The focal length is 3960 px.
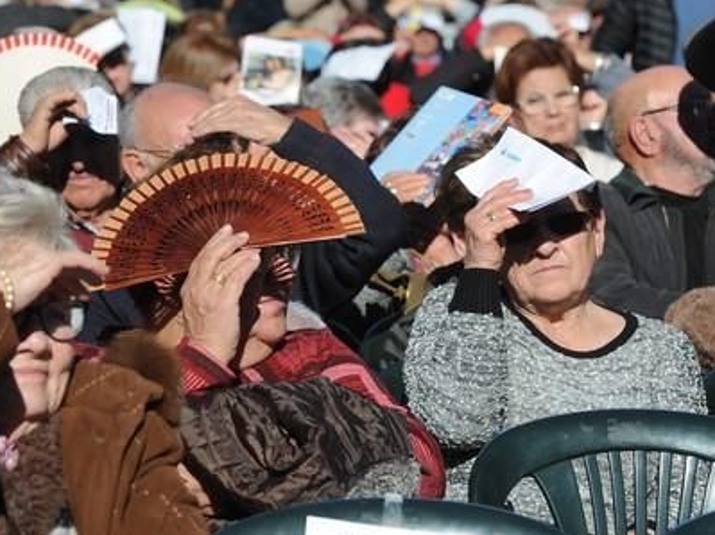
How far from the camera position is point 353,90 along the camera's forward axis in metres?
17.0

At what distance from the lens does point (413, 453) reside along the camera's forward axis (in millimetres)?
8599

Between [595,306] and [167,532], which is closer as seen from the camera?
[167,532]

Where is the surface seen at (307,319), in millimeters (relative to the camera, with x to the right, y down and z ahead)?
(-120, 125, 9490)

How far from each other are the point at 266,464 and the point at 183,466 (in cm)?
20

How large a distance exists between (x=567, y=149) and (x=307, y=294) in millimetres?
909

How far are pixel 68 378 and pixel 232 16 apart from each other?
75.4 ft

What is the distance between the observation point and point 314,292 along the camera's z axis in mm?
10961

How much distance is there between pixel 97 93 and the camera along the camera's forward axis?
1115 centimetres

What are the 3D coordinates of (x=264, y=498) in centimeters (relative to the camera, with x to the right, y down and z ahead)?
(-19, 47, 805)

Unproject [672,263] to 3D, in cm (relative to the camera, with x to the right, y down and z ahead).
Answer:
(104, -1, 1302)

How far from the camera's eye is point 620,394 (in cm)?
956

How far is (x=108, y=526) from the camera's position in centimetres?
650

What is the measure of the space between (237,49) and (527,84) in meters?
4.07

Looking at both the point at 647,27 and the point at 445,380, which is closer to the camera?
the point at 445,380

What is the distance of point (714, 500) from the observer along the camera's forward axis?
8469 mm

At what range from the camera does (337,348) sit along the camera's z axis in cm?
932

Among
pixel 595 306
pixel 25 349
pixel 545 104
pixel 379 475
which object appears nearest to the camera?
pixel 25 349

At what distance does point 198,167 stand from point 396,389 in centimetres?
188

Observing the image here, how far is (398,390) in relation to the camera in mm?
10296

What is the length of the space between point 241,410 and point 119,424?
5.40ft

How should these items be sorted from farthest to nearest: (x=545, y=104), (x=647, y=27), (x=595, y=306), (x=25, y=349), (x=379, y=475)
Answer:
1. (x=647, y=27)
2. (x=545, y=104)
3. (x=595, y=306)
4. (x=379, y=475)
5. (x=25, y=349)

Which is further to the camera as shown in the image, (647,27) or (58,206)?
(647,27)
